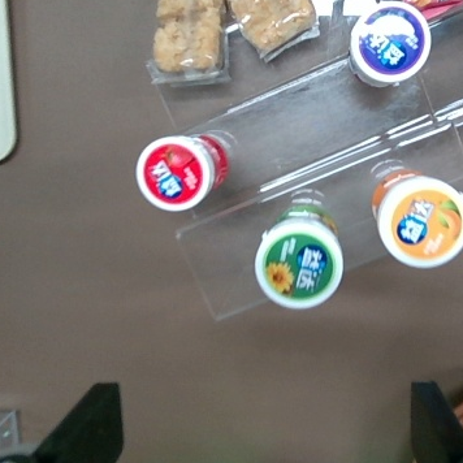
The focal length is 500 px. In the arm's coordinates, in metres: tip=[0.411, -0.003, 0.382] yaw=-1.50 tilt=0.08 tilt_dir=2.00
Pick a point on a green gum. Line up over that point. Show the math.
Green gum: at (299, 263)
Going straight down, the gripper lands at: (306, 262)
Offset right in the image ≈ -0.004 m
Offset up in the image ≈ -0.001 m
Image right, in the arm's axes = (cos(yaw), sin(yaw)) = (cos(-1.50), sin(-1.50)) = (0.071, -0.997)
Image up, in the arm's axes = (-sin(yaw), cos(yaw)) = (0.997, 0.071)
Move = offset right · image right + offset up · image up = -0.004 · (0.071, -0.997) + (-0.001) · (0.997, 0.071) = (-0.001, 0.004) m
Goal = tip + move = (0.411, -0.003) + (-0.001, 0.004) = (0.410, 0.001) m
Length of the move = √((-0.001)² + 0.004²) = 0.004 m
Lined up before the move (within 0.02 m)? 0.004 < 0.02, so yes
